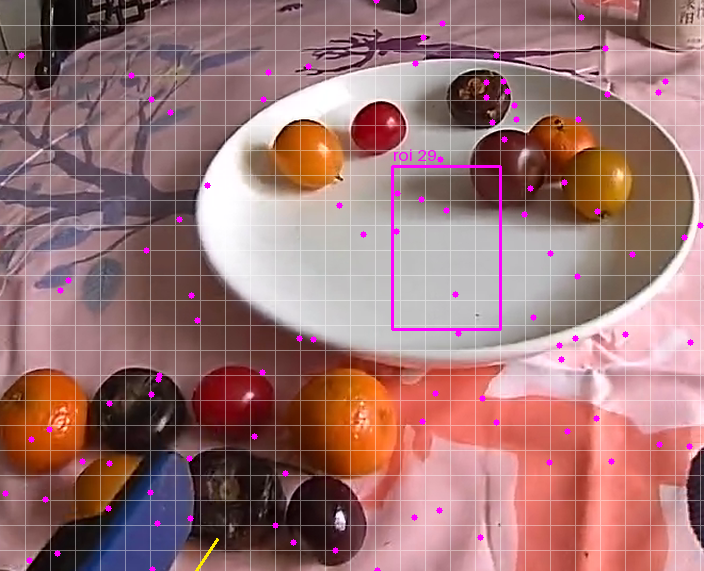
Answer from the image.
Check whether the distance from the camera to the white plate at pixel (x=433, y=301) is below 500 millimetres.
Yes.
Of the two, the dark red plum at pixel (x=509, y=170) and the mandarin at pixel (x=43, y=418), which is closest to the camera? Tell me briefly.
Closer: the mandarin
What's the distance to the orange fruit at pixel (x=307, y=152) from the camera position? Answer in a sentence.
It's roughly 356 millimetres from the lens.
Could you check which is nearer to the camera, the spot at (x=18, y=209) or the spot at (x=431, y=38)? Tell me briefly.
The spot at (x=18, y=209), it seems.
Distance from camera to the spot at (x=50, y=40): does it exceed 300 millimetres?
Yes.
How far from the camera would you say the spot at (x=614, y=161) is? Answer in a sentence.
I'd estimate 307 millimetres.
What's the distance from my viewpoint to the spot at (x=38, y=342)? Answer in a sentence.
I'd estimate 319 millimetres.
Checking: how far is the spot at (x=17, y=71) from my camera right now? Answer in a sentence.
It's roughly 628 millimetres from the lens.
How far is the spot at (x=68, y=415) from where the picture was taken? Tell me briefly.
251 millimetres.
